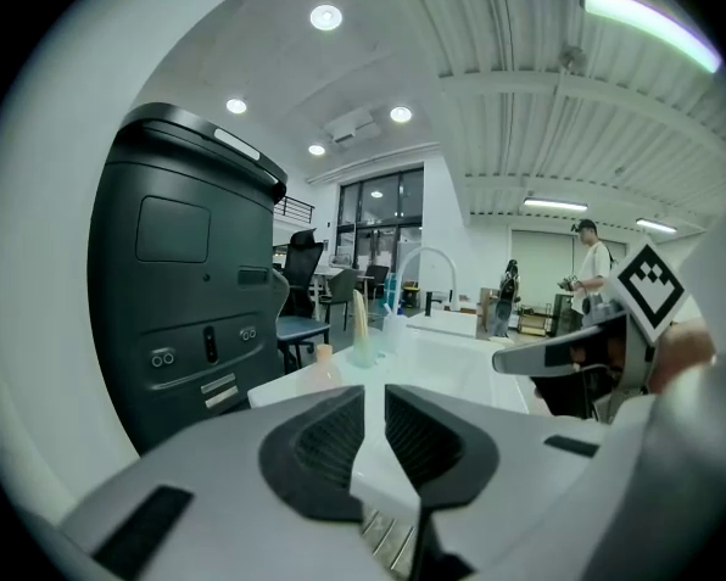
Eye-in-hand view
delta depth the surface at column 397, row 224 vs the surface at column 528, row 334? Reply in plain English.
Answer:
1.93 m farther.
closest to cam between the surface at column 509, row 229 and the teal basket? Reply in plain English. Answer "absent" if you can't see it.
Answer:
absent
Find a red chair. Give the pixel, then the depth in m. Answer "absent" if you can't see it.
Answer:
absent
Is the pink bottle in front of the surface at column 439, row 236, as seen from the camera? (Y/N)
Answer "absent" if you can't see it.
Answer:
Y
